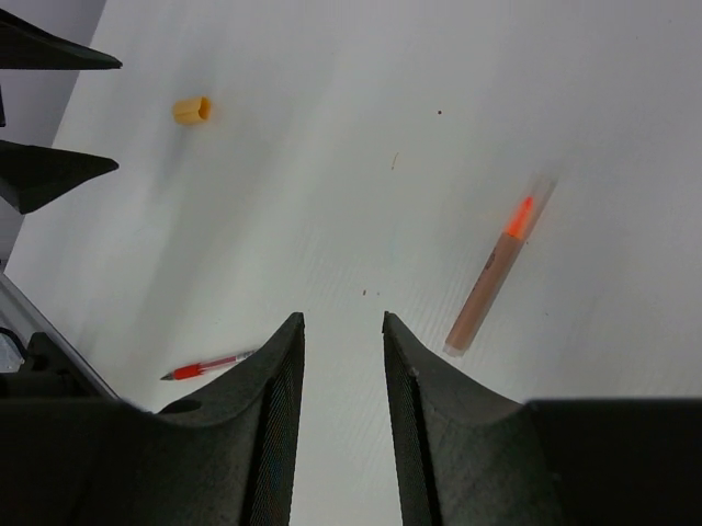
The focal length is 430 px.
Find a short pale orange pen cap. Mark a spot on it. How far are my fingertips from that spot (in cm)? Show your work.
Where the fingertips would meet: pixel (343, 324), depth ≈ 14.9 cm
Short pale orange pen cap: pixel (193, 110), depth ≈ 41.6 cm
Forward = object depth - fingertip depth = 41.6 - 14.9 = 26.7 cm
Right of the fingertips ≈ -15.0 cm
Down from the fingertips ≈ -17.1 cm
Total distance = √(forward² + right² + down²) = √(26.7² + (-15.0)² + (-17.1)²) = 35.1 cm
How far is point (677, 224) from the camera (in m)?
0.220
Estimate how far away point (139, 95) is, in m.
0.496
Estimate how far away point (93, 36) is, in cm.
57.8
